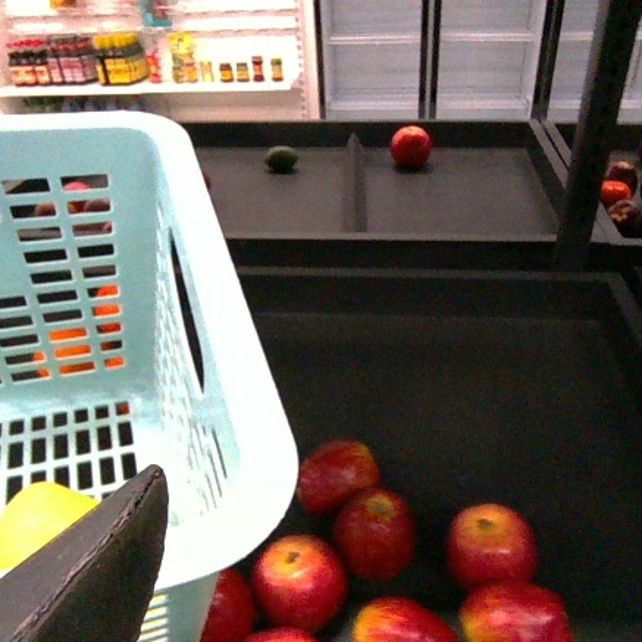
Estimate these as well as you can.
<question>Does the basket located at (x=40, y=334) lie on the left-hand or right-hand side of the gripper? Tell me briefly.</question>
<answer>Left.</answer>
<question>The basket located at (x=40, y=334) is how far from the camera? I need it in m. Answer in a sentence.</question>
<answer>It's roughly 0.374 m from the lens.</answer>
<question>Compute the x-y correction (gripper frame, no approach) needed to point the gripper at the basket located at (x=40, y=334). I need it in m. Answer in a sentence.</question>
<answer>The gripper should go 0.214 m to the left and 0.103 m down.</answer>
